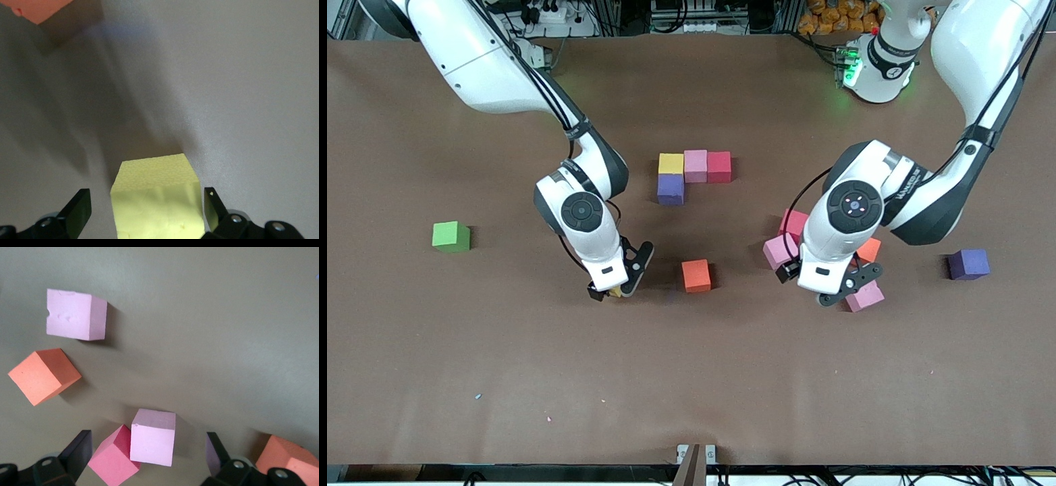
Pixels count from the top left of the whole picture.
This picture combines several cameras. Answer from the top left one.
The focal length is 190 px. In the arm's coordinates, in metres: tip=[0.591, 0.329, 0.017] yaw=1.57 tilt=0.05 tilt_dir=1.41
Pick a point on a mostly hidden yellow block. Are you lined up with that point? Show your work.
Mostly hidden yellow block: pixel (157, 199)
Where the gripper would land: (148, 190)
Gap right in the picture ≈ 0.006 m
Gap up in the picture ≈ 0.014 m (measured in the arm's xy plane; from this camera angle, the point appears below the landing spot)
Picture right, in the arm's axes = (cos(yaw), sin(yaw)) = (cos(1.57), sin(1.57)) = (0.001, 1.000)
Picture up, in the arm's axes = (-sin(yaw), cos(yaw)) = (-1.000, 0.001)
Move = gap right × picture right + gap up × picture up = 0.006 × (0.001, 1.000) + 0.014 × (-1.000, 0.001) = (-0.014, 0.006) m
New position = tip + move = (0.591, 0.329) + (-0.014, 0.006) = (0.577, 0.335) m
Length of the move = √((-0.014)² + 0.006²) = 0.015 m
Lined up (within 0.02 m)? 0.015 < 0.02, so yes
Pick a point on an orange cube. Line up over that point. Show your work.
Orange cube: pixel (43, 10)
Where the gripper would land: (148, 190)
Gap right in the picture ≈ -0.078 m
Gap up in the picture ≈ 0.147 m
Picture right, in the arm's axes = (cos(yaw), sin(yaw)) = (cos(1.57), sin(1.57)) = (0.001, 1.000)
Picture up, in the arm's axes = (-sin(yaw), cos(yaw)) = (-1.000, 0.001)
Move = gap right × picture right + gap up × picture up = -0.078 × (0.001, 1.000) + 0.147 × (-1.000, 0.001) = (-0.147, -0.078) m
New position = tip + move = (0.591, 0.329) + (-0.147, -0.078) = (0.444, 0.251) m
Length of the move = √((-0.147)² + (-0.078)²) = 0.166 m
Lined up before moving (within 0.02 m)? 0.166 ≥ 0.02, so no
